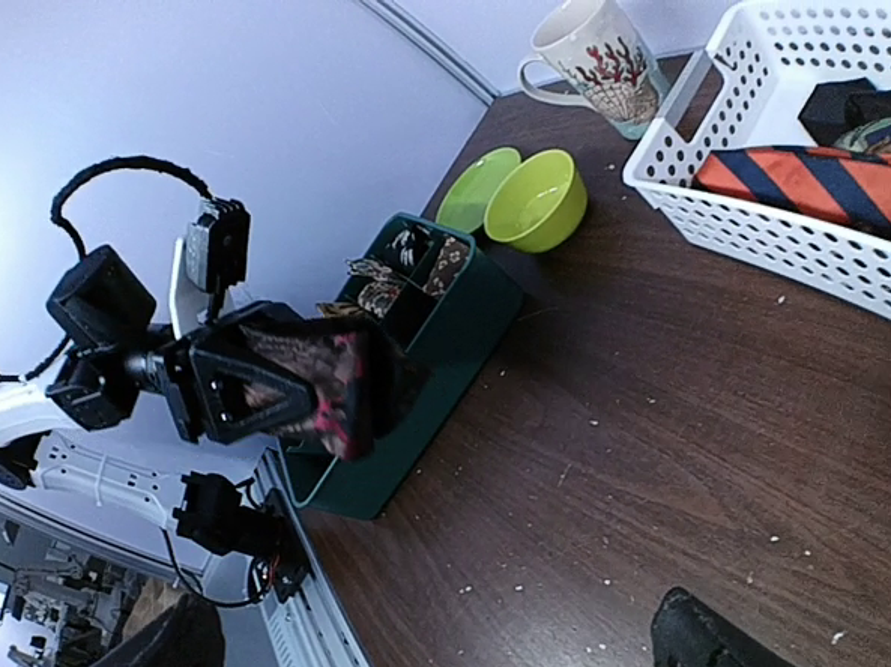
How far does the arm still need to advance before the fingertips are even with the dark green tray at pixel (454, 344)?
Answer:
About 36.0 centimeters, forward only.
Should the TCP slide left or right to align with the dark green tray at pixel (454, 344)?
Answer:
Should be right.
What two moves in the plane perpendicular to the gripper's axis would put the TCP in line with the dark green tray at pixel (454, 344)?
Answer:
The gripper should go 2.2 centimeters to the right and 8.5 centimeters down.
